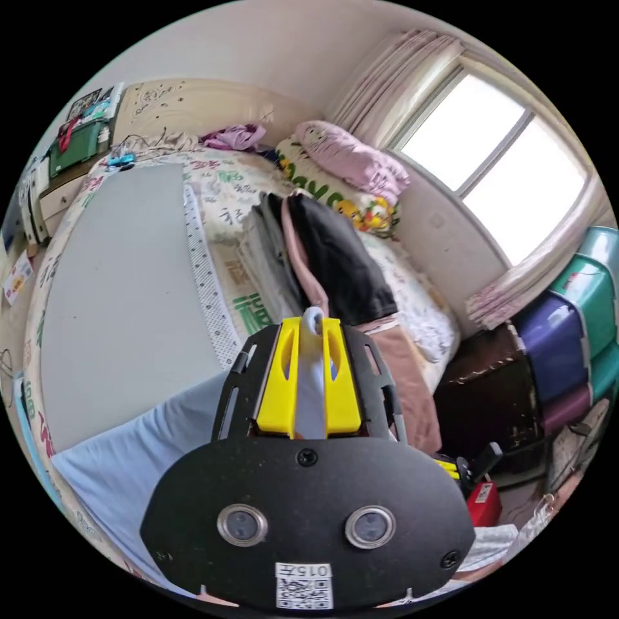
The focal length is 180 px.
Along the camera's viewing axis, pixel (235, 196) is 67.8 centimeters out.
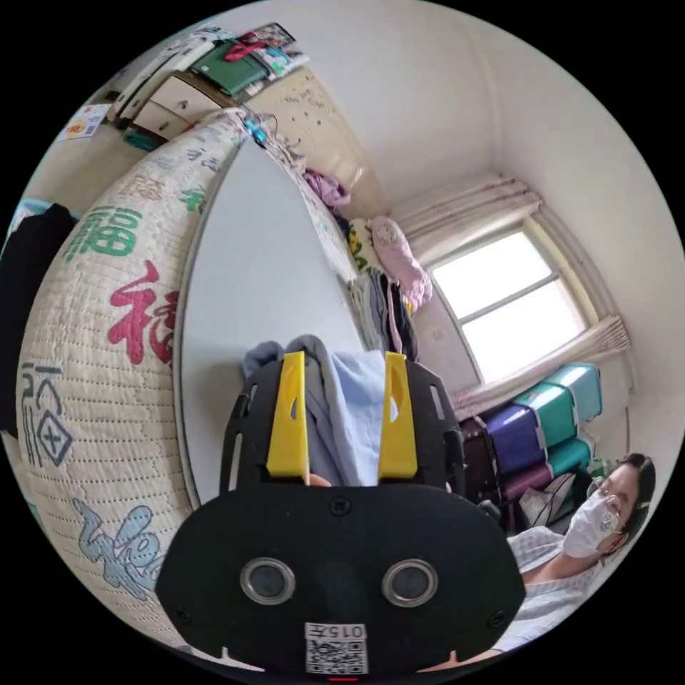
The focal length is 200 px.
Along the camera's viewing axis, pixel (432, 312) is 203.8 centimeters out.
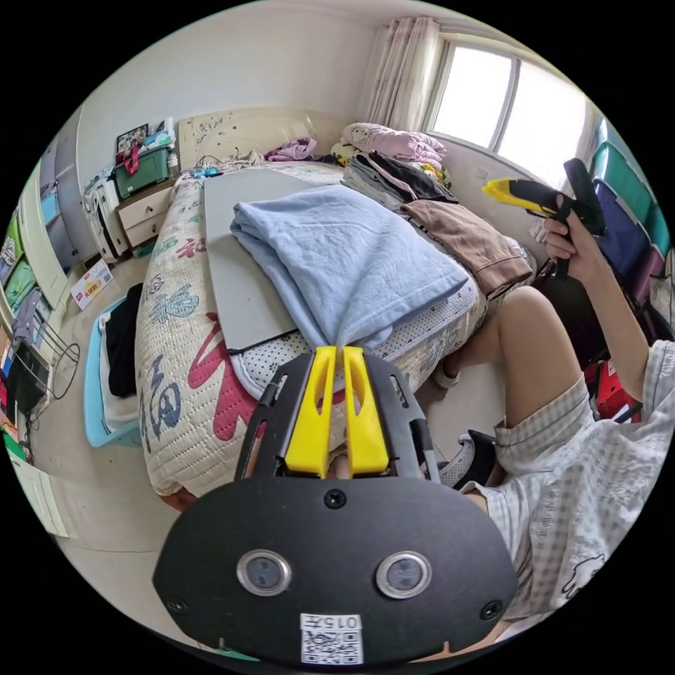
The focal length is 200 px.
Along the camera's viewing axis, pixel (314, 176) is 94.8 centimeters out.
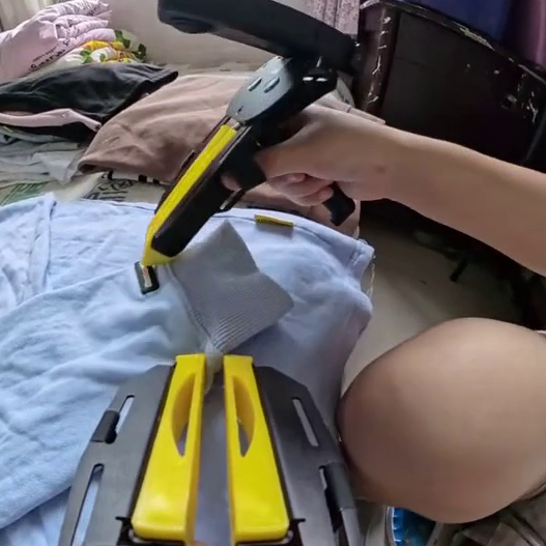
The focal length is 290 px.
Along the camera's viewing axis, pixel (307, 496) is 5.7 centimeters out.
